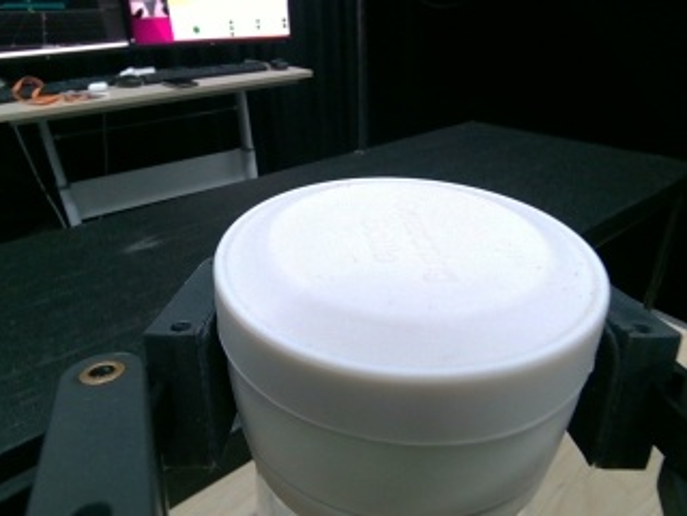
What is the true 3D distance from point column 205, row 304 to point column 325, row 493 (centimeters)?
I get 3.6 centimeters.

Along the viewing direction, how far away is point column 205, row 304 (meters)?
0.081 meters, roughly.

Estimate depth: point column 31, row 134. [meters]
1.673 meters or so.

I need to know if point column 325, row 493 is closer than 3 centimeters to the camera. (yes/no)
no

